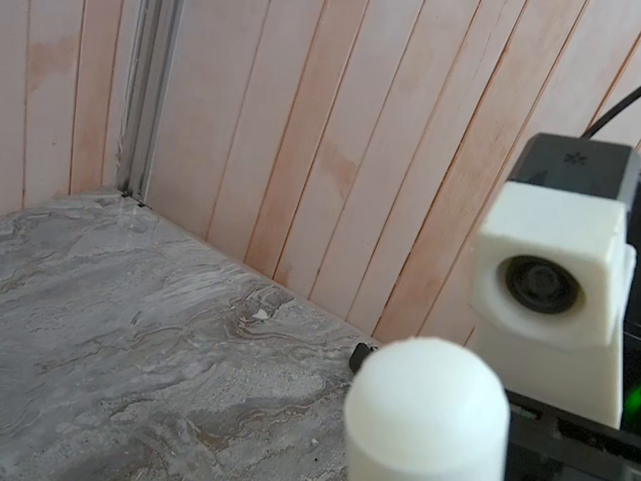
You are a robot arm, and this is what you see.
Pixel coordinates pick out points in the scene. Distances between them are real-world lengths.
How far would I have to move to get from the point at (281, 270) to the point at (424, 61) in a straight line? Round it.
Approximately 38 cm.
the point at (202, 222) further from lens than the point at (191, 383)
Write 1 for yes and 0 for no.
1
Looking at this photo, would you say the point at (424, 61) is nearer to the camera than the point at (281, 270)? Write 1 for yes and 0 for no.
1
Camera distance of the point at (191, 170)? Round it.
Depth: 83 cm.
